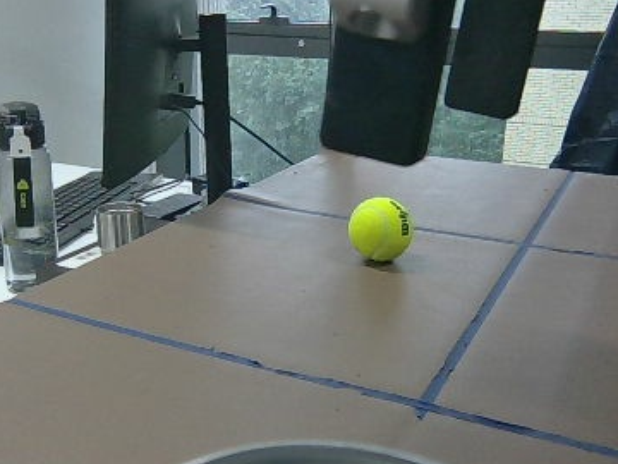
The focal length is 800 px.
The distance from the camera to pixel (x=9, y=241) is 99.1 centimeters.
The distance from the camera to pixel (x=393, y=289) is 78.8 centimeters.
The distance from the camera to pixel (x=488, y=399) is 58.5 centimeters.
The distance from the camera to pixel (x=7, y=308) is 71.8 centimeters.
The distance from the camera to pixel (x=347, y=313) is 73.0 centimeters.
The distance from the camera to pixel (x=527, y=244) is 92.7 centimeters.
